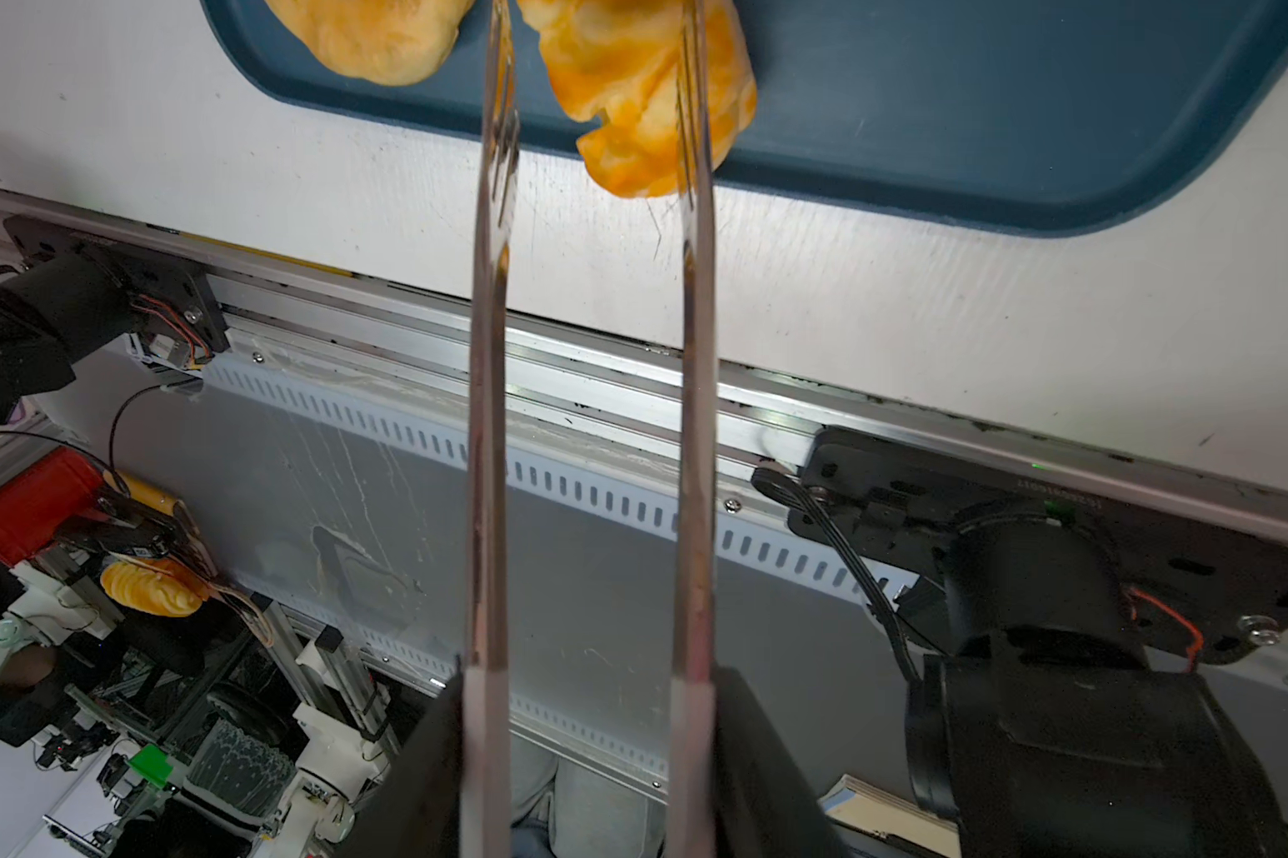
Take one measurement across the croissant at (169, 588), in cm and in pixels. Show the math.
Actual size ≈ 13.3 cm
Edges: (103, 588), (209, 588)
Apparent size = 209 − 103 = 106 px
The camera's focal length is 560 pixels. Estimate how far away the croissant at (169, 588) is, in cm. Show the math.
Distance = focal length × actual size ÷ apparent size = 560 × 13.3 ÷ 106 = 70.3 cm
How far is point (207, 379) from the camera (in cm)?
47.2
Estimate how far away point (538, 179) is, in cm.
25.9
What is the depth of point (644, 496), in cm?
35.3
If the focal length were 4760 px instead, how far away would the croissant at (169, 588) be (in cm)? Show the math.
Distance = focal length × actual size ÷ apparent size = 4760 × 13.3 ÷ 106 = 597.2 cm
